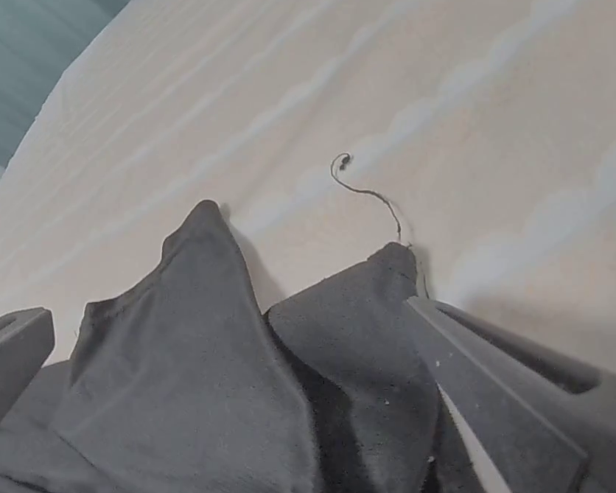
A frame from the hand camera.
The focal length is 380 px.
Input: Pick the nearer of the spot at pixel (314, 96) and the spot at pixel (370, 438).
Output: the spot at pixel (370, 438)
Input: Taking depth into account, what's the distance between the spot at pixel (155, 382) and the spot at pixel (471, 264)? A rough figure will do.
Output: 0.16 metres
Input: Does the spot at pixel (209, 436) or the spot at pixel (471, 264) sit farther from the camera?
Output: the spot at pixel (209, 436)
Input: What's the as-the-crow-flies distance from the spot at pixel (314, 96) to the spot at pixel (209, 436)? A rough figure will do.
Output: 0.19 metres
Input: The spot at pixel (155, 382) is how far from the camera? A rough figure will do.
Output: 0.20 metres
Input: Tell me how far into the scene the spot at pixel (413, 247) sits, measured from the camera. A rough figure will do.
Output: 0.15 metres
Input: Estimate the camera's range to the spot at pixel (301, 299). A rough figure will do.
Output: 0.17 metres
